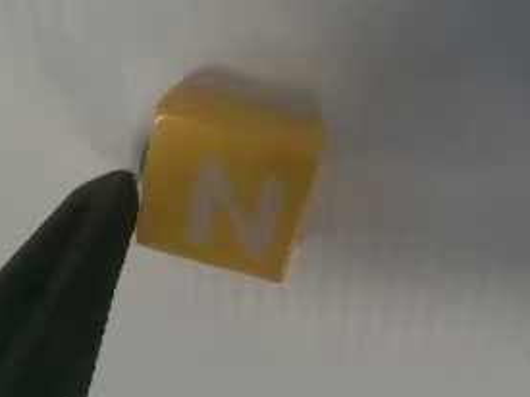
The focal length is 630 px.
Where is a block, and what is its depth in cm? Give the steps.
Position in the image: (234, 153)
Endpoints: (201, 260), (248, 99)
Apparent span = sqrt((248 - 201)^2 + (260 - 99)^2) = 168 px
Real span ≈ 3.1 cm
Depth = focal length * real span / apparent span = 630 * 3.1 / 168 = 11.6 cm
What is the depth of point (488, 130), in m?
0.118
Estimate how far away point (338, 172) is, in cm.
12.5
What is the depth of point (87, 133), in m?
0.126
